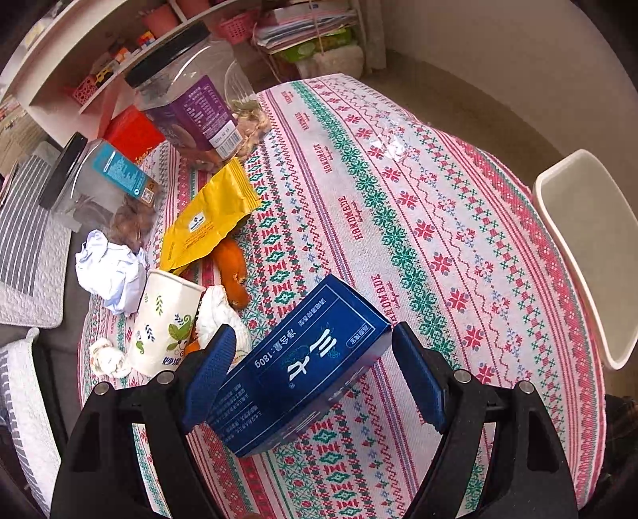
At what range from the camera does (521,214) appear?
0.150 meters

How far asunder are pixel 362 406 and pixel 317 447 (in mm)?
45

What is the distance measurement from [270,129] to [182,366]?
27.4 cm

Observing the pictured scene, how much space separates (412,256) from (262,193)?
0.146m

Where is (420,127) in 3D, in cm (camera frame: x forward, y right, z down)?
(20.4, 10.7, -13.7)

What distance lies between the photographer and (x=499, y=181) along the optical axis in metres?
0.169

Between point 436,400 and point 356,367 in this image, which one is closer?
point 436,400

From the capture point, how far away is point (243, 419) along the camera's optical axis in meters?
0.102

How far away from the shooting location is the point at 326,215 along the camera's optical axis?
0.652 ft

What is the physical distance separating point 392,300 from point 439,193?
0.323 ft

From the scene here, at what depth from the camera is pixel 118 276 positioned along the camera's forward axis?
0.195 m

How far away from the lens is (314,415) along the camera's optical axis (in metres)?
0.121

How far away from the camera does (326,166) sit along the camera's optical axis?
0.214 m

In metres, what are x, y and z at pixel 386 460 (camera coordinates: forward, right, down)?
(0.121, 0.049, 0.132)

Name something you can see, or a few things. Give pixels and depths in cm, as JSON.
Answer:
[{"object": "white wad", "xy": [109, 270], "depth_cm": 19.3}, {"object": "blue box", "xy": [303, 375], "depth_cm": 10.4}, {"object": "paper cup", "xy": [164, 323], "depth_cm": 14.7}, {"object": "desk", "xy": [399, 224], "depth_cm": 17.6}, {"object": "yellow bag", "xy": [207, 217], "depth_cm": 20.4}]

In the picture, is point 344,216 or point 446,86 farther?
point 446,86

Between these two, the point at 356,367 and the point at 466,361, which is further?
the point at 466,361

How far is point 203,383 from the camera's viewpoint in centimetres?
7.7
